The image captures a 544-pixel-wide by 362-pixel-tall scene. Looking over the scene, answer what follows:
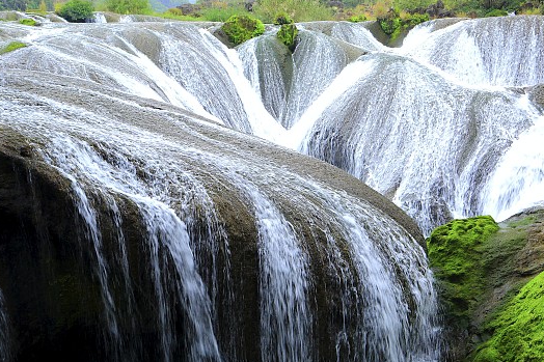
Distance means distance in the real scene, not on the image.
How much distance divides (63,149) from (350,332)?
3.81 m

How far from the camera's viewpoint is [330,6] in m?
33.2

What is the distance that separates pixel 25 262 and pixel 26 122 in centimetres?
172

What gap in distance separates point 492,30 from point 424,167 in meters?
8.50

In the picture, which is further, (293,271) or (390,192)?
(390,192)

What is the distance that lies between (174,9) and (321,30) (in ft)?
50.7

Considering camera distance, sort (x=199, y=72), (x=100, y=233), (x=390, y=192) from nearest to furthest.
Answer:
(x=100, y=233)
(x=390, y=192)
(x=199, y=72)

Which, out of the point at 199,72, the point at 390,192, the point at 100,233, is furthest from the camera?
the point at 199,72

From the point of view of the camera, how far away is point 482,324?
22.0 feet

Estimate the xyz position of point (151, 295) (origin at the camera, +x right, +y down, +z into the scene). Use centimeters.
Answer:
(-132, 124, 615)

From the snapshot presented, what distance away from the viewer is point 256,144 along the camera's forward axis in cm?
867

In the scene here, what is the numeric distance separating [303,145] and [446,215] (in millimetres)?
4021

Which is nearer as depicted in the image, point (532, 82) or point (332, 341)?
point (332, 341)

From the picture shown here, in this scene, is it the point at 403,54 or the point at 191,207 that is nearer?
the point at 191,207

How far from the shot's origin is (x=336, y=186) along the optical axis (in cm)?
784

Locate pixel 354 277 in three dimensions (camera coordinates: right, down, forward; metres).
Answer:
(0.95, 1.12, 6.53)

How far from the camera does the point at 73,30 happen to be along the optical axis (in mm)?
16319

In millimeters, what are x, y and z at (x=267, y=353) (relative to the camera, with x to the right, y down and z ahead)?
(-53, 1915, 6257)

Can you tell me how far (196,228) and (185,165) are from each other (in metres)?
1.10

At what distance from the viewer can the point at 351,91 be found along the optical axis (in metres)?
13.3

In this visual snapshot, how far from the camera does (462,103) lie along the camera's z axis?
38.9 ft

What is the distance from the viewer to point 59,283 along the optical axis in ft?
20.1

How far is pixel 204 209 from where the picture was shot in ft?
20.7
